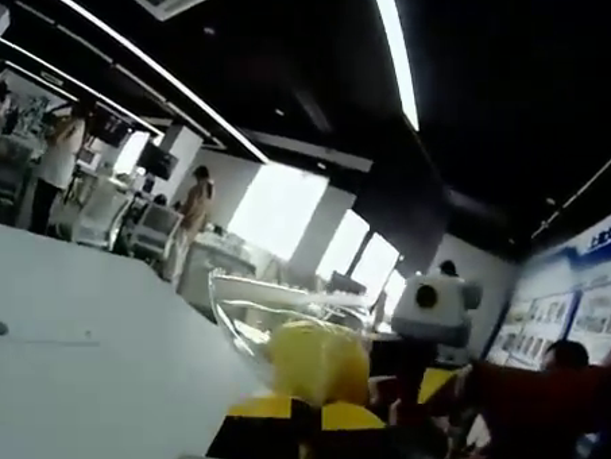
Estimate the camera's range to the round yellow bagged block seen at (320,362). Answer: I'd estimate 10.5 centimetres.
Determine whether point (457,255) is positioned at a distance of less than 140 centimetres from the camera. Answer: No.
What's the as-the-crow-flies distance from point (229,77) to point (324,231)? Answer: Best guess: 239.1 centimetres.
What is the true 3D distance from the round yellow bagged block seen at (320,362) to point (457,255)? Answer: Roughly 331.6 centimetres.
What's the z-distance of point (296,407) from the camera? Answer: Point (296,407) sits about 8.9 centimetres away.
Need to know the nearer one: point (375,62) or point (459,304). Answer: Point (459,304) is closest.
quick q: point (69,338) farther from cam than point (229,77)? Answer: No.
Report the depth value at point (324,231). Answer: Depth: 391.2 centimetres.
